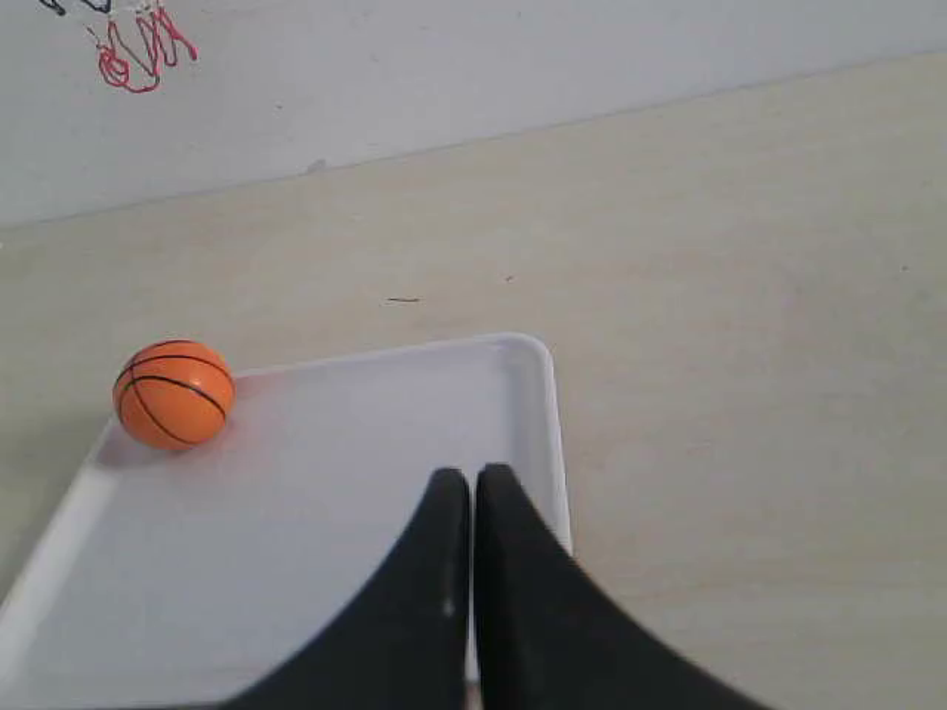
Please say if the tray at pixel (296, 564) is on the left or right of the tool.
left
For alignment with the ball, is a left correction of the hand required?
yes
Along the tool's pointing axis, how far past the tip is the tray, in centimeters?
17.3 centimetres
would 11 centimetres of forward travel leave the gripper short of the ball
yes
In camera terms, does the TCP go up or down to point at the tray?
down
